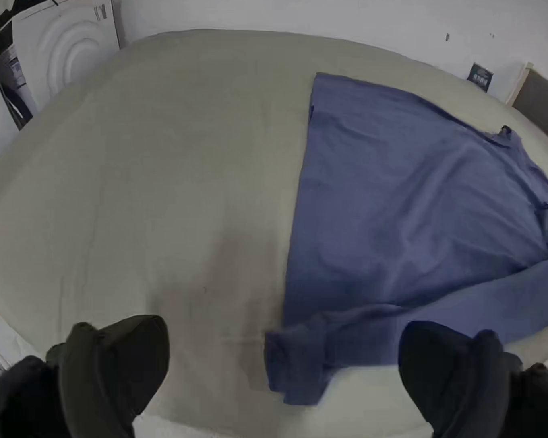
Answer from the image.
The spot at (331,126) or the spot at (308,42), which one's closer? the spot at (331,126)
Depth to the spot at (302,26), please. about 0.758 metres
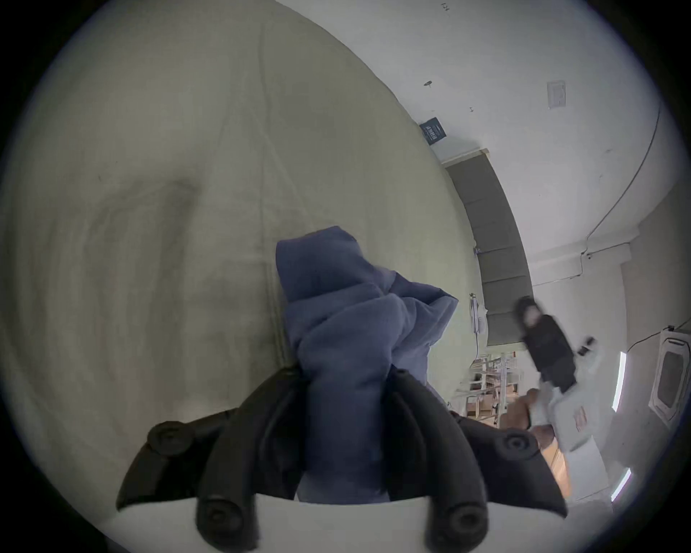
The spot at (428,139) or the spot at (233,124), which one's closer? the spot at (233,124)
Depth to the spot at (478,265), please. about 0.886 metres
